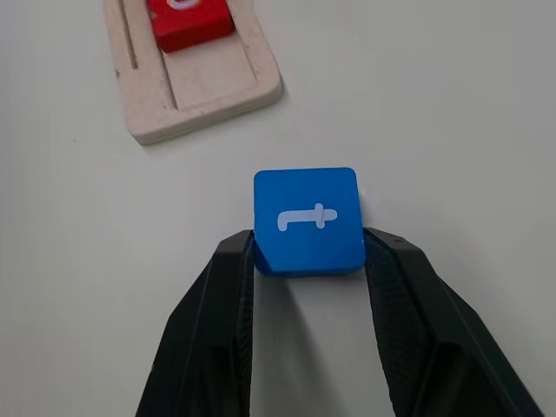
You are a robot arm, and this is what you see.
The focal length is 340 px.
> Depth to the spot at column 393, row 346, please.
7.4 centimetres
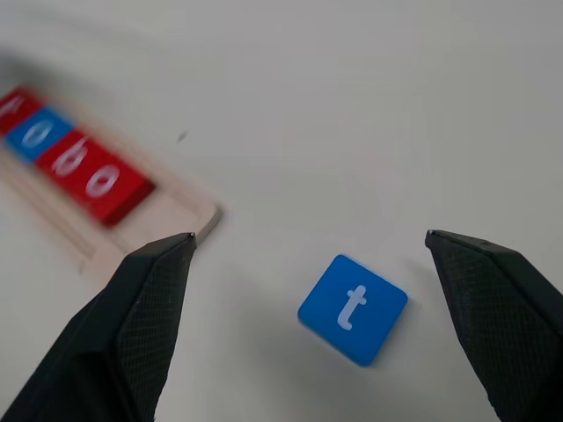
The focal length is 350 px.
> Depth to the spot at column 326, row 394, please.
11.4 centimetres
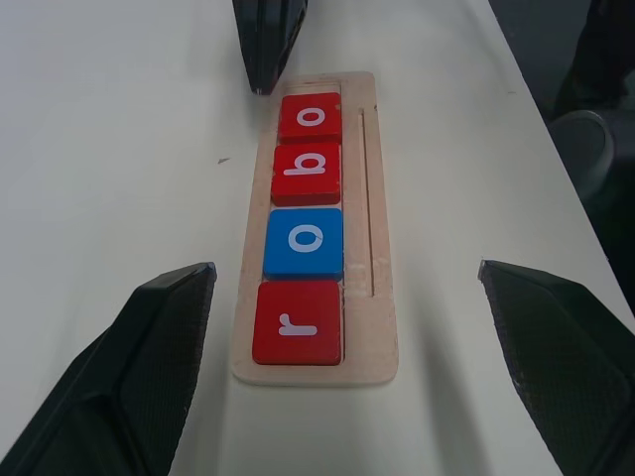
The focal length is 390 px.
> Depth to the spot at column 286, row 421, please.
12.1 centimetres
